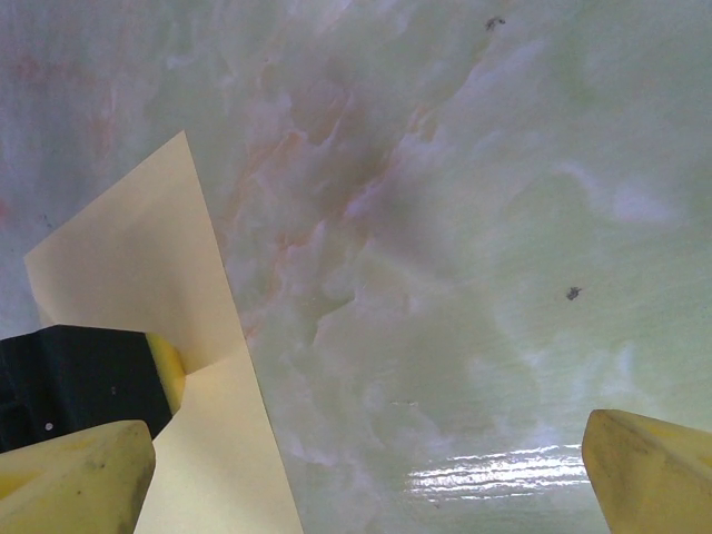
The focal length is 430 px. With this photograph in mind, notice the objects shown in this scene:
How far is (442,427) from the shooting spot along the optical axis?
135mm

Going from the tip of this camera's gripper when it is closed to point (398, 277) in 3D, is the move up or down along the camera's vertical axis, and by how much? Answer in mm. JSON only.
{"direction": "up", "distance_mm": 33}

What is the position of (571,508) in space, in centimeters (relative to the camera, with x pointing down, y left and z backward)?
(6.6, -5.8, -11.7)

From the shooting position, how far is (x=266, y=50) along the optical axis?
5.98 inches

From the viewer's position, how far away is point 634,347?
103mm

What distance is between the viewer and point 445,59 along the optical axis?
0.388ft

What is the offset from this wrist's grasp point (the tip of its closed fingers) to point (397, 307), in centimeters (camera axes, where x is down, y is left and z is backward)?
(-2.4, -1.0, -4.5)

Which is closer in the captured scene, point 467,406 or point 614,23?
point 614,23

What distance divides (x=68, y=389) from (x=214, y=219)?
8.0 cm

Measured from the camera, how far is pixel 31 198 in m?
0.272

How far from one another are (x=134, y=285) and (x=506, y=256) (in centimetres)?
18.7

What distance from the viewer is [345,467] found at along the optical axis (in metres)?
0.159

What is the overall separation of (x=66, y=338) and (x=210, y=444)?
87 mm

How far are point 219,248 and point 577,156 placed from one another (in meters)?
0.136

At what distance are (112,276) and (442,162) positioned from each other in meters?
0.192

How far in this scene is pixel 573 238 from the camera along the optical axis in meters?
0.107

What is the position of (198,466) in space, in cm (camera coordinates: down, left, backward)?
(9.8, 7.9, -21.1)

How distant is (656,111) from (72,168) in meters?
0.268

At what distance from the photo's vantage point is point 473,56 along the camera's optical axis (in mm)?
114

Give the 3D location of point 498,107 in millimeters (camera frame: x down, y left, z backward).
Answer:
(-42, -37, -113)

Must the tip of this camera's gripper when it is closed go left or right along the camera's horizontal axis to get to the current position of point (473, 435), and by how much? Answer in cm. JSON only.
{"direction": "right", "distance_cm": 3.3}

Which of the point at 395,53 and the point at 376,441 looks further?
the point at 376,441

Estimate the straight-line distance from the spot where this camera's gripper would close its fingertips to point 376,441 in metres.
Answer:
0.062

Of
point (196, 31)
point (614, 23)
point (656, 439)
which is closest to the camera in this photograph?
point (656, 439)

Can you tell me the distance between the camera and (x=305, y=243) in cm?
15.5

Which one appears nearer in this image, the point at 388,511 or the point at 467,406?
the point at 467,406

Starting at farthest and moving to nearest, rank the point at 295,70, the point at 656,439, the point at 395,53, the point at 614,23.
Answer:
the point at 295,70 → the point at 395,53 → the point at 614,23 → the point at 656,439
